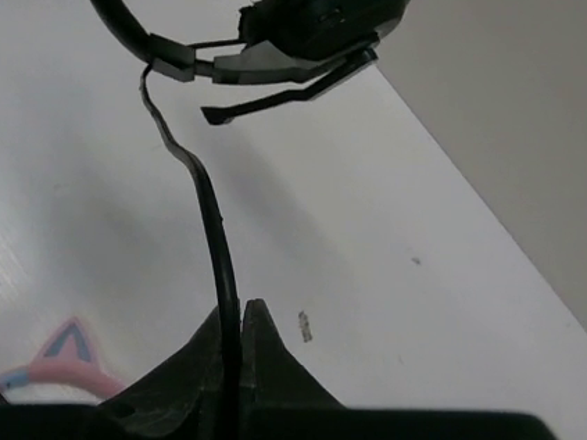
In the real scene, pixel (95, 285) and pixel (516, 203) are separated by fifty centimetres, point to point.
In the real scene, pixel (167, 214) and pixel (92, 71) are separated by seventeen centimetres, point to point.
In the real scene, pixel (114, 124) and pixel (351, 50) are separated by thirty-two centimetres, point to point.
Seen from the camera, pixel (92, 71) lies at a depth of fifty-six centimetres.
